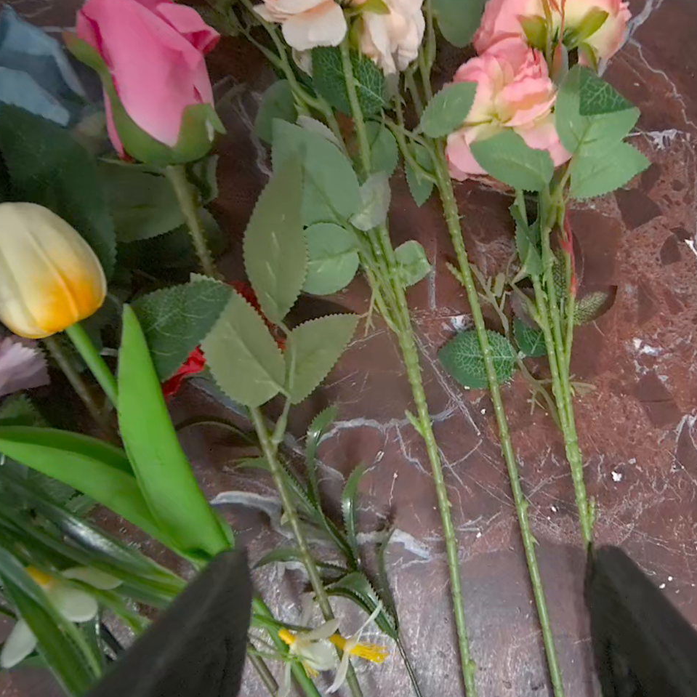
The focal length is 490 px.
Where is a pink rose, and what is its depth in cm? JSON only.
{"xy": [152, 41], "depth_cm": 17.0}
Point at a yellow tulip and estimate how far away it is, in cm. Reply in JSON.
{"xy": [36, 262], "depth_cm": 16.3}
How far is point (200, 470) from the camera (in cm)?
24.1
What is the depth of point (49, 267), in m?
0.165
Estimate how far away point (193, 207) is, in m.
0.197
